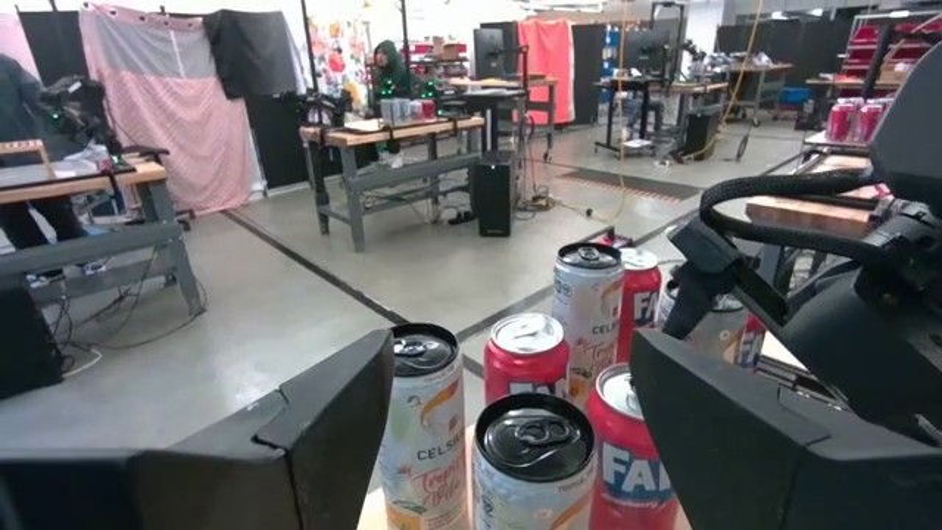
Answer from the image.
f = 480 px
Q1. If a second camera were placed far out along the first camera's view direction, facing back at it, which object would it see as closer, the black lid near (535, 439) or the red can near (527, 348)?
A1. the red can

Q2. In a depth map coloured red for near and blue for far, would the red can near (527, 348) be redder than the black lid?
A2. no

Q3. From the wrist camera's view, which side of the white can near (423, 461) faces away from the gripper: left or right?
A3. left

